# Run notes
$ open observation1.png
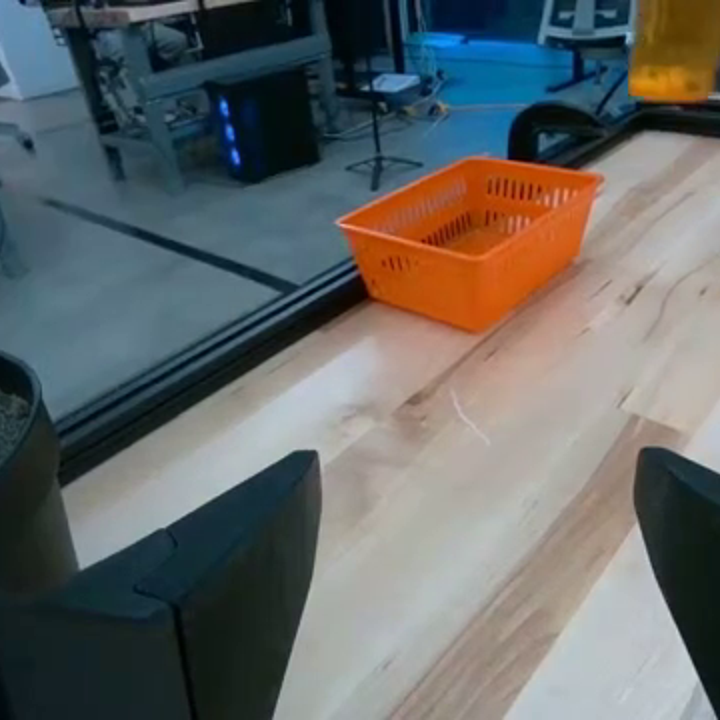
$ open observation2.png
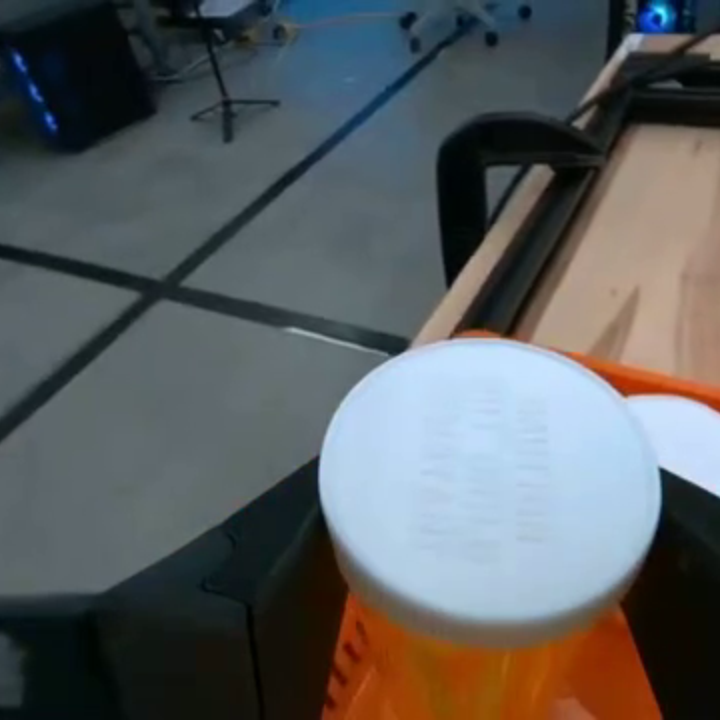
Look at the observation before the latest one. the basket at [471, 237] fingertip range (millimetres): 403
